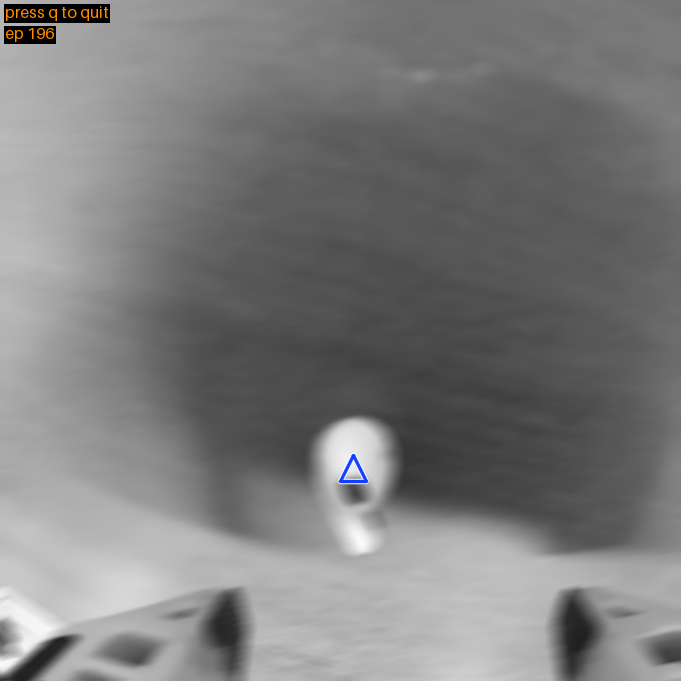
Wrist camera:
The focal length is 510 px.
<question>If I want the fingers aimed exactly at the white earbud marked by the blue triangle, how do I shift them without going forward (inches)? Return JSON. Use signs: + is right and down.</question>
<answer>{"right_in": -0.5, "down_in": -1.2}</answer>
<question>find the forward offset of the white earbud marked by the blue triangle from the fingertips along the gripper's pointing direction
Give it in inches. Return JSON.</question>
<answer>{"result_in": 0.3}</answer>
